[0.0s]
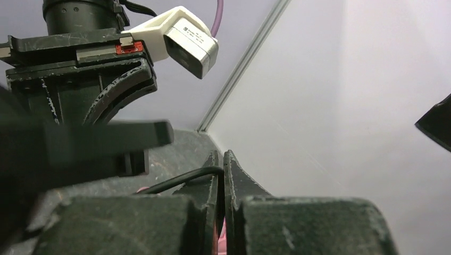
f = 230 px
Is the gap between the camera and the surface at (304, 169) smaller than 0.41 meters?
no
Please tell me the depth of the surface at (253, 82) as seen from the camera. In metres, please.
0.879
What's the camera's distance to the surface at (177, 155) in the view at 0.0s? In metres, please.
0.743
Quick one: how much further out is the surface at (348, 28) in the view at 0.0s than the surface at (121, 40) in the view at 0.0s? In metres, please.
0.489
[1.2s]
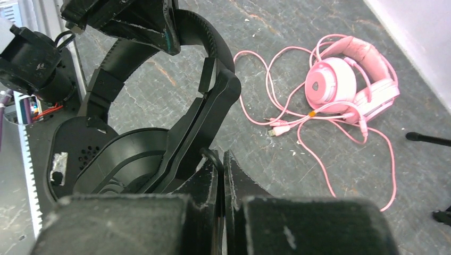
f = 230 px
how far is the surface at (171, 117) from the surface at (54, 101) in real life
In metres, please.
0.210
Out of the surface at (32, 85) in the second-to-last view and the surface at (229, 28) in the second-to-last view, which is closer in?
surface at (32, 85) in the second-to-last view
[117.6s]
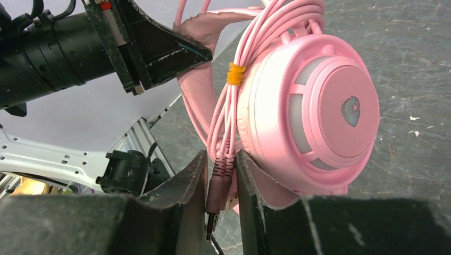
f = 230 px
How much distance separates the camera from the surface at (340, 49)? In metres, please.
0.140
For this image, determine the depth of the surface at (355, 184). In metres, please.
0.327
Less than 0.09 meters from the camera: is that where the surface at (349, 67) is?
no
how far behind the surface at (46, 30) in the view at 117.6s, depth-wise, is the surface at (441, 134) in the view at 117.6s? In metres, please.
0.116
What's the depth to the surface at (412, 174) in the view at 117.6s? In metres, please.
0.299
